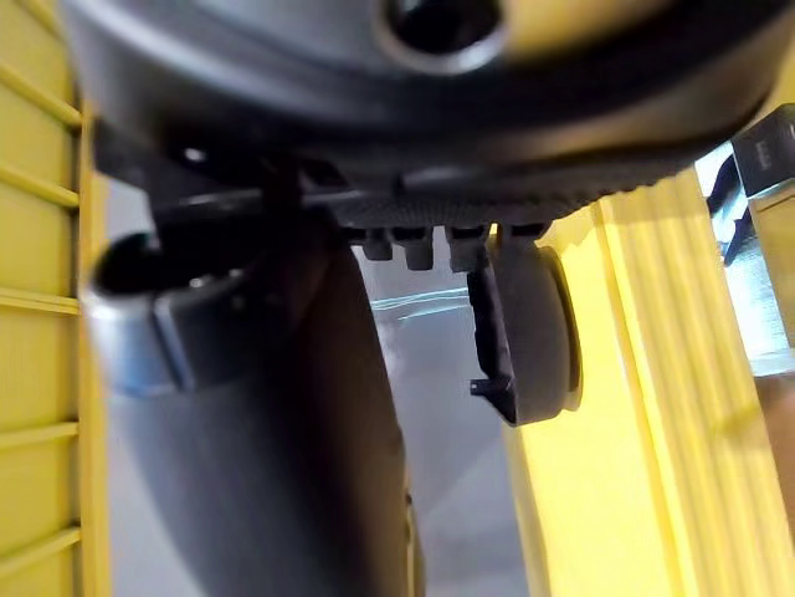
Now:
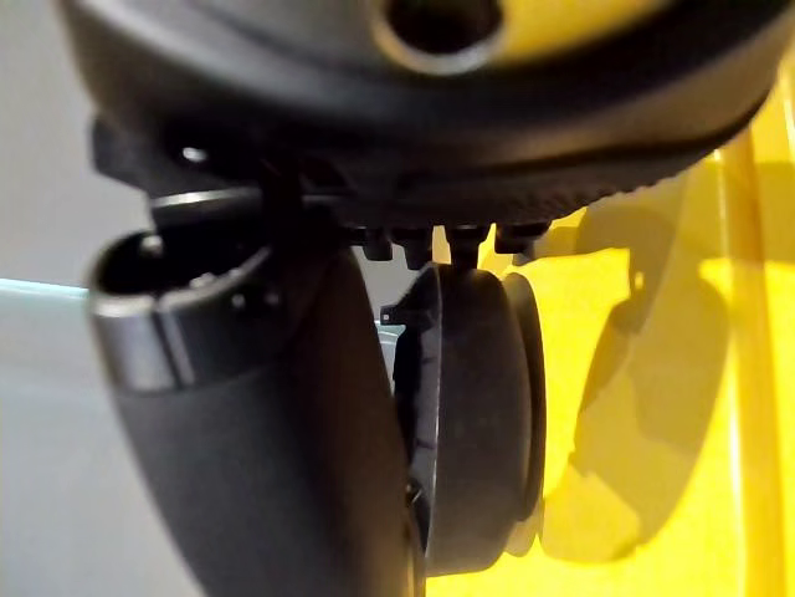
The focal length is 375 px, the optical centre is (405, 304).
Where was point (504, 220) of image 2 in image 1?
on the gripper
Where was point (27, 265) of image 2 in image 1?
hidden
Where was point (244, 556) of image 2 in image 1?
on the gripper
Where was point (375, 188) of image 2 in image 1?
on the gripper
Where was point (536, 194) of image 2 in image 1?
on the gripper
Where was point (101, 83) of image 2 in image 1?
on the gripper
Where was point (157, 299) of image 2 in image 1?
on the gripper
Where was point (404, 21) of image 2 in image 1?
on the gripper
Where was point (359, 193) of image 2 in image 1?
on the gripper
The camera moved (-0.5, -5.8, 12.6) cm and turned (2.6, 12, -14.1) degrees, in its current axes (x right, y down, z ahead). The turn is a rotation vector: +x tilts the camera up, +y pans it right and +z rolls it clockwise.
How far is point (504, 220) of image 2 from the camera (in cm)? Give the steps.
Match in image 1: it moves with the camera, so can't triangulate
Depth by eye ≈ 8.4 cm
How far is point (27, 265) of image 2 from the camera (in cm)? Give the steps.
Match in image 1: hidden, so can't triangulate
Depth by eye ≈ 66.8 cm
